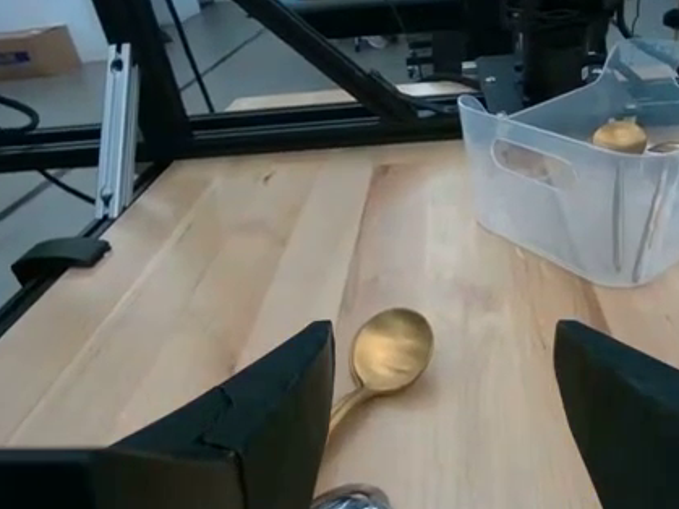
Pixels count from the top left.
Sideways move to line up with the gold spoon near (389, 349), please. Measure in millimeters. left by 16 millimetres
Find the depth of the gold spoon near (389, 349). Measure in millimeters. 232 millimetres
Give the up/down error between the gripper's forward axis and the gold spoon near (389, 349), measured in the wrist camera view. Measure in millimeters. down by 67 millimetres
